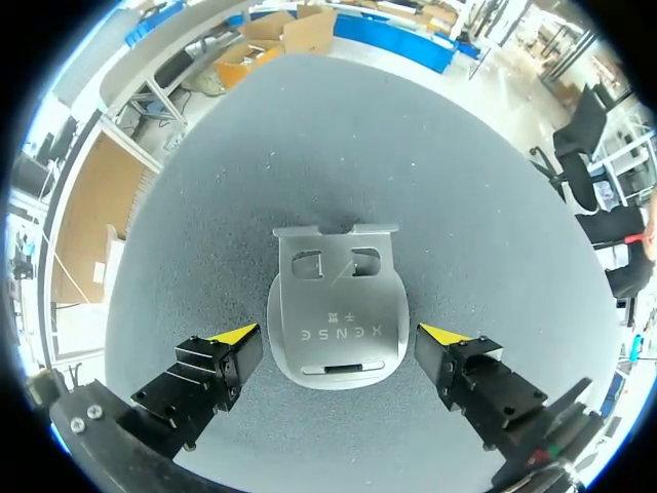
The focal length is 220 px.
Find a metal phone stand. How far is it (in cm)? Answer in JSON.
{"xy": [337, 328], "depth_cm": 10.3}
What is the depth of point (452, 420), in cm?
11.7
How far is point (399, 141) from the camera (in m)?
0.146
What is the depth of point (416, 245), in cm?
13.5
